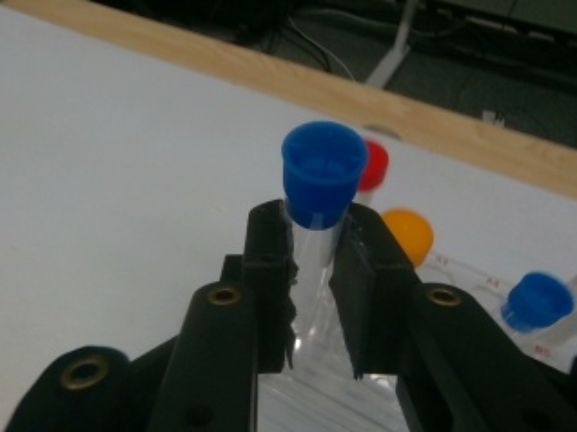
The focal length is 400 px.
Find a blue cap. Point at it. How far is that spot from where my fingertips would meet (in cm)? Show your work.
Where the fingertips would meet: at (302, 244), depth: about 11.2 cm
Blue cap: at (323, 147), depth: about 6.9 cm
Forward = object depth - fingertip depth = 6.9 - 11.2 = -4.3 cm
Right of the fingertips: about 0.0 cm
Down from the fingertips: about -2.0 cm
Distance = sqrt(forward^2 + right^2 + down^2) = sqrt((-4.3)^2 + 0.0^2 + (-2.0)^2) = 4.7 cm
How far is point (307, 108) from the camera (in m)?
0.41
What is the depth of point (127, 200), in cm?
29.8
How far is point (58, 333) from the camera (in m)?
0.23
